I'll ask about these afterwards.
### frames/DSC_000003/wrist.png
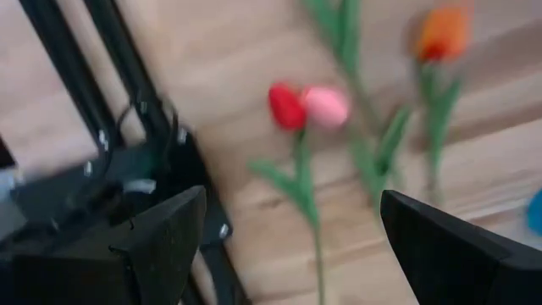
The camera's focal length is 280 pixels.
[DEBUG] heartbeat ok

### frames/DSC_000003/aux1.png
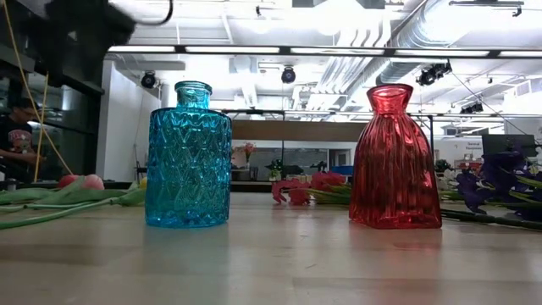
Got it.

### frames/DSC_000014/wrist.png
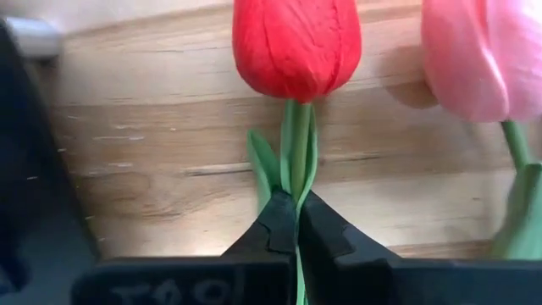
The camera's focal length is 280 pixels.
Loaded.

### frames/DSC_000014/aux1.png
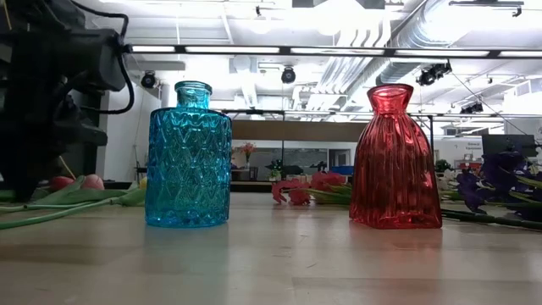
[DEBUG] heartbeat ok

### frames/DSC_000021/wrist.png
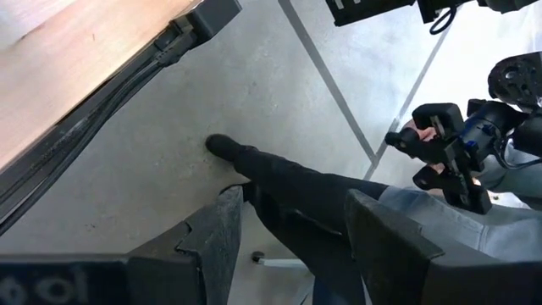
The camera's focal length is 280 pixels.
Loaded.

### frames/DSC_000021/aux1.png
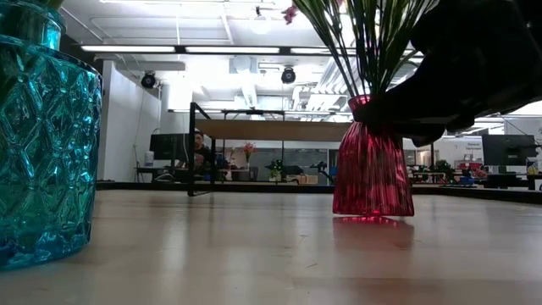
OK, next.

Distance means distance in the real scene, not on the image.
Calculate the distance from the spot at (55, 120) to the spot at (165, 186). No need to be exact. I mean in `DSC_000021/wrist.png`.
97 centimeters
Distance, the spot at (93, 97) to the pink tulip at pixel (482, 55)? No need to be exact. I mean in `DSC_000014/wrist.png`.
12 centimeters
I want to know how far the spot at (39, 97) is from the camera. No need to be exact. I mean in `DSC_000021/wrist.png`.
20 centimeters
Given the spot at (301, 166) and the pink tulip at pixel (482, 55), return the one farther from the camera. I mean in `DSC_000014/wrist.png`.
the spot at (301, 166)
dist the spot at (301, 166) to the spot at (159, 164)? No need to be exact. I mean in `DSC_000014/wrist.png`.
6 centimeters
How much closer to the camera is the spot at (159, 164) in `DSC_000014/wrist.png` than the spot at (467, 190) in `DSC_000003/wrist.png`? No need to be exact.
17 centimeters
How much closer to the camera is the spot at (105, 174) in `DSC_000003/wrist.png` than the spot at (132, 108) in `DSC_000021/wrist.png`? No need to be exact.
75 centimeters
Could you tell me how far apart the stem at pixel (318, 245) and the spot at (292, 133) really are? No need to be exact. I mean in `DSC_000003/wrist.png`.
13 centimeters
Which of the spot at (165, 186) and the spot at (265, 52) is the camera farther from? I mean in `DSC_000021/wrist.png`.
the spot at (265, 52)
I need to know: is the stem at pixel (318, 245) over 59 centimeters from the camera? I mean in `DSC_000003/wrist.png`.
no
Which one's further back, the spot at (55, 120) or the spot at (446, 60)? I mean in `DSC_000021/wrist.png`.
the spot at (446, 60)
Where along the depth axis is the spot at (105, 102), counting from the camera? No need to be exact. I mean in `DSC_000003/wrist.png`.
27 centimeters
